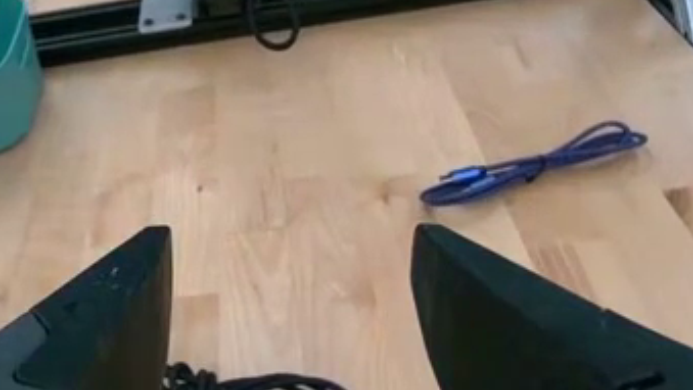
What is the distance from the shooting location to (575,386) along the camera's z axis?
70mm

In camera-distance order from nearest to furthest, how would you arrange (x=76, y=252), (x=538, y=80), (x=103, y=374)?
(x=103, y=374) → (x=76, y=252) → (x=538, y=80)

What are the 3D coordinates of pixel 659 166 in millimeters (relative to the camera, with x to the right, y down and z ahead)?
(196, -20, 462)

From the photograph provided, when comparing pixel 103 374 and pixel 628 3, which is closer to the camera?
pixel 103 374

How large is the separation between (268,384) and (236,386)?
0.056 ft

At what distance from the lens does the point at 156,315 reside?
0.088 meters

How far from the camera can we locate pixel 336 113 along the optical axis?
514mm

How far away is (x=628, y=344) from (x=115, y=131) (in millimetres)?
494

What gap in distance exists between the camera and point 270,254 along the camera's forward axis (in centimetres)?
42.3

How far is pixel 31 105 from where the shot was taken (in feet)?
1.688

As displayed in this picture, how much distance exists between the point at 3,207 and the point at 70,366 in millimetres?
461

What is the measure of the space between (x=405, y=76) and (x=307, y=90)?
79 millimetres

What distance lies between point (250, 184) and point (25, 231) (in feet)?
0.539

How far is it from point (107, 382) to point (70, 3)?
2.220 feet

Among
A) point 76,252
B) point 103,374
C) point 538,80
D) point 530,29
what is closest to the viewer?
point 103,374

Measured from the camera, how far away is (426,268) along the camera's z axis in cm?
10.5

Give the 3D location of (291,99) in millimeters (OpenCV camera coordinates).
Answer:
(-46, -77, 529)

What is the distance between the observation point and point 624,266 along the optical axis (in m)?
0.410

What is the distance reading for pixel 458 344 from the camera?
0.309 ft

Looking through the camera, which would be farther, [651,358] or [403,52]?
[403,52]

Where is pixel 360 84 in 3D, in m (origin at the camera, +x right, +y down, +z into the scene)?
(0.009, -0.089, 0.537)

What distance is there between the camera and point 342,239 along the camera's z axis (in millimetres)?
429

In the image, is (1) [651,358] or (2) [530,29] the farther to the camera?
(2) [530,29]
